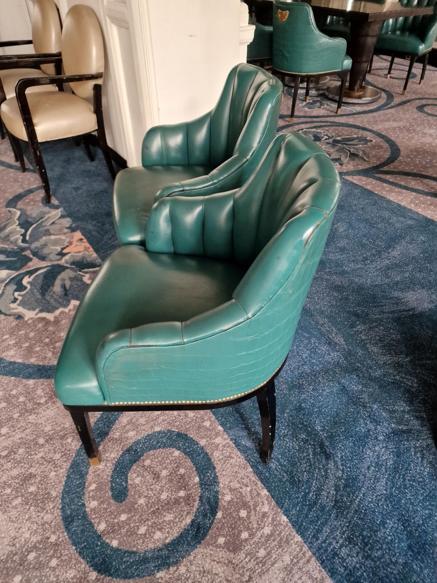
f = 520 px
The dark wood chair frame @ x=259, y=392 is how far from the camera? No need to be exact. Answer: Approx. 127 centimeters.
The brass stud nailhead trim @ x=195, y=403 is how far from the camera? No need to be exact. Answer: Approx. 123 centimeters.
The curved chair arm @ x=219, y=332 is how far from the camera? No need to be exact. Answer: Approx. 107 centimeters.
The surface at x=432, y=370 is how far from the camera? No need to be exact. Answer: Approx. 170 centimeters.
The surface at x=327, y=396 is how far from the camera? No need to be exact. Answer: Approx. 160 centimeters.
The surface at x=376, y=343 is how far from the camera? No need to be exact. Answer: Approx. 178 centimeters.
